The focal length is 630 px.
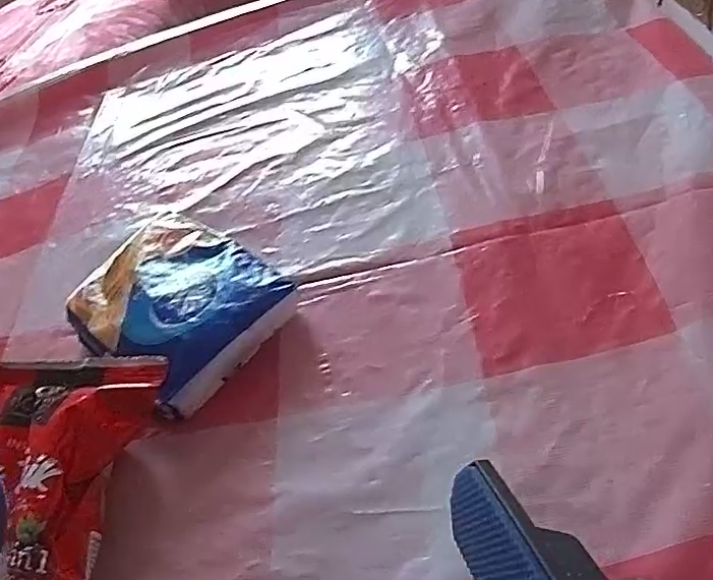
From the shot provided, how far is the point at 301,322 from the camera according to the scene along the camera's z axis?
0.632 ft

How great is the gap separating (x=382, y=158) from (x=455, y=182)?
0.111ft

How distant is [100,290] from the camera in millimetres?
208

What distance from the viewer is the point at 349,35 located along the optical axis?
31.5cm

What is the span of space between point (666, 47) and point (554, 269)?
5.77 inches

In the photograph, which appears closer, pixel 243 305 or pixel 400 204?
pixel 243 305

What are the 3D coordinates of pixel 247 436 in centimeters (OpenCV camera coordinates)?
(-3.0, 4.1, 16.9)

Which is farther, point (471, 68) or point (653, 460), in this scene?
point (471, 68)

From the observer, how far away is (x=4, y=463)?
6.25 inches

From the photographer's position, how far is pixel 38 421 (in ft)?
0.530

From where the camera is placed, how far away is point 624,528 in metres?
0.128

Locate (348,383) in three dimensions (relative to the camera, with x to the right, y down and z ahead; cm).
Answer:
(-0.2, 2.6, 17.4)

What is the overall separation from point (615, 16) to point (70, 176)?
289 mm

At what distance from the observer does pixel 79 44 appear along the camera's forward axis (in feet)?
2.555

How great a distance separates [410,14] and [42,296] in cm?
23.3

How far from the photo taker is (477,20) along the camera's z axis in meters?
0.291

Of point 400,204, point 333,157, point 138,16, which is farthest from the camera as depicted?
point 138,16

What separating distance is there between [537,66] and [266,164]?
126 millimetres

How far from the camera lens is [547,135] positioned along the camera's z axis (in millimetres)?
223

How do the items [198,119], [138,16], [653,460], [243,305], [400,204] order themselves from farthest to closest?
[138,16] > [198,119] > [400,204] > [243,305] > [653,460]

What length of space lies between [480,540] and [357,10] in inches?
11.97

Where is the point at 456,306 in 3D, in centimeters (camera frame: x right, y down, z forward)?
(2.9, 0.5, 18.3)

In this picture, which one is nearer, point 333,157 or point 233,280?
point 233,280
